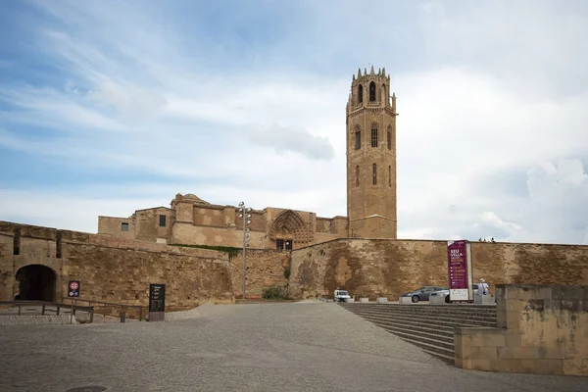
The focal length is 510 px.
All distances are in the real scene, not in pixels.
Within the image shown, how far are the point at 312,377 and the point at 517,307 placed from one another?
16.2ft

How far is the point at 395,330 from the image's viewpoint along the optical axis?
1633 cm

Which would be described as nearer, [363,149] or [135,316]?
[135,316]

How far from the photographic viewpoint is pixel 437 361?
1141 centimetres

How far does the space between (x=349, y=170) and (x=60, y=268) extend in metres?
37.7

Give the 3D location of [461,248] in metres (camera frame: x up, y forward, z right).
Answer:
(-2.16, 21.20, 6.89)

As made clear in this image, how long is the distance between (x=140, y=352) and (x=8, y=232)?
11717 millimetres

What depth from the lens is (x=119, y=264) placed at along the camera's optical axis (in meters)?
24.6

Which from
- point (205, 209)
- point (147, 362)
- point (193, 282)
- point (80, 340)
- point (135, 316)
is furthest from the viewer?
point (205, 209)

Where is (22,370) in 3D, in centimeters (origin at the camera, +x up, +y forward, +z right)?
(-271, 797, -421)

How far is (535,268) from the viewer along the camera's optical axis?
3809 centimetres

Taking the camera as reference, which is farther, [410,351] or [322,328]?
[322,328]

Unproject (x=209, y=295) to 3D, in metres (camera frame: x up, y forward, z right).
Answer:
(-6.08, 31.44, -5.18)

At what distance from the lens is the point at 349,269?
3666cm

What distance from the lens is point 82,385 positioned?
23.5 ft

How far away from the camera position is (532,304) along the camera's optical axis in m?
10.8

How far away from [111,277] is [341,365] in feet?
54.3

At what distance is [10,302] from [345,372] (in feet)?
39.2

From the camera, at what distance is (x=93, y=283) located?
22.9 m

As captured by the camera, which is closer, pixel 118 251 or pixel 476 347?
pixel 476 347

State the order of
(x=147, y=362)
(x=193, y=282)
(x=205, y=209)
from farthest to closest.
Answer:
1. (x=205, y=209)
2. (x=193, y=282)
3. (x=147, y=362)

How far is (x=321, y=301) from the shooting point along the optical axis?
115 feet

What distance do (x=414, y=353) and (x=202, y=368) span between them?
18.5 feet
